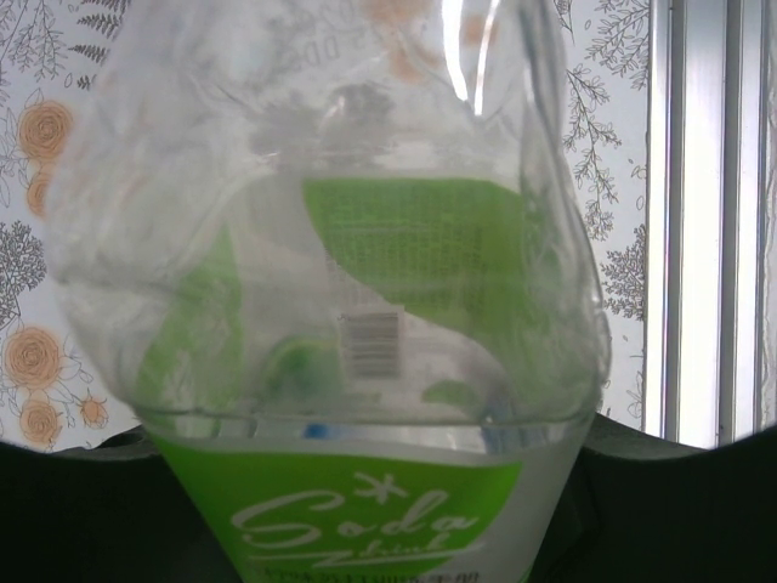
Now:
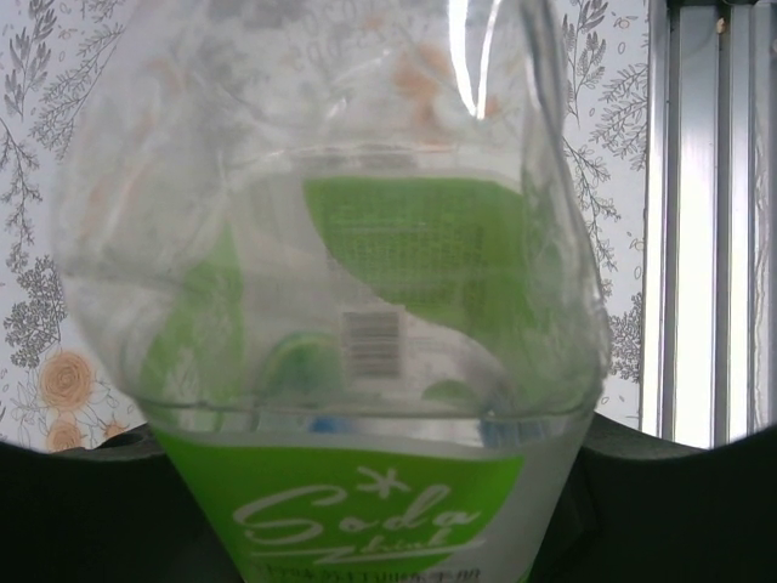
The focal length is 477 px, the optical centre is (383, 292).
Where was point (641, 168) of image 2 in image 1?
[643, 86]
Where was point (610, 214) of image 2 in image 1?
[609, 140]
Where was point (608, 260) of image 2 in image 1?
[608, 191]
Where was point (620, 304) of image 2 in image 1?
[622, 238]
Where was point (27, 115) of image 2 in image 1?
out of view
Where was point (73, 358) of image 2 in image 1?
[37, 334]
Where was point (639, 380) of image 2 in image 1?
[643, 319]
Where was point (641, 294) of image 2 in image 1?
[644, 226]
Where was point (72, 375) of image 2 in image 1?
[38, 352]
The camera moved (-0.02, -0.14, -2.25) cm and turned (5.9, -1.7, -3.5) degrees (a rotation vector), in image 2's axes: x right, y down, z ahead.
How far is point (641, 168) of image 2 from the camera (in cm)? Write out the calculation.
Match in image 1: (643, 86)
Lens distortion: small
With the camera's turn undone = (643, 86) rotated by (-5.9, 1.7, 3.5) degrees = (662, 155)
Parallax in x = 662 - 641 = 21 px
Pixels from centre = 662 - 383 = 279 px
Depth = (focal length × move right - pixels from centre × move ahead) / parallax = (477 × (-0.02) - 279 × (-2.25)) / 21 = (-9.54 - (-627.75)) / 21 = 618.21 / 21 = 29.4 cm
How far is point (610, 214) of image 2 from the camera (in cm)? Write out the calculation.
Match in image 1: (609, 140)
Lens distortion: small
With the camera's turn undone = (609, 140) rotated by (-5.9, 1.7, 3.5) degrees = (628, 205)
Parallax in x = 628 - 610 = 18 px
Pixels from centre = 628 - 383 = 245 px
Depth = (focal length × move right - pixels from centre × move ahead) / parallax = (477 × (-0.02) - 245 × (-2.25)) / 18 = (-9.54 - (-551.25)) / 18 = 541.71 / 18 = 30.1 cm
